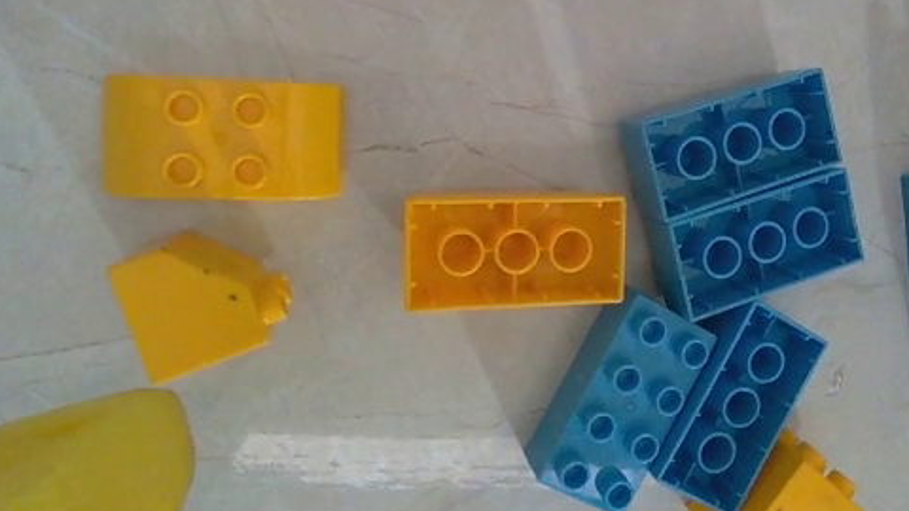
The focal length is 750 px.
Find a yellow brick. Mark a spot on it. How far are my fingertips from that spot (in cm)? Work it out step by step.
Where the fingertips would meet: pixel (561, 427), depth ≈ 9.3 cm
Yellow brick: pixel (201, 139), depth ≈ 19.0 cm
Ahead = object depth − fingertip depth = 19.0 − 9.3 = 9.7 cm
Right of the fingertips ≈ -9.2 cm
Down from the fingertips ≈ -3.7 cm
Straight-line distance = √(ahead² + right² + down²) = √(9.7² + (-9.2)² + (-3.7)²) = 13.9 cm
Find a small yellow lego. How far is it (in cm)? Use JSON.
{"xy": [201, 303], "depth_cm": 18.2}
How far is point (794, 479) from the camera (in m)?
0.229
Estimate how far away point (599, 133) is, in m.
0.240
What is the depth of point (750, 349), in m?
0.232
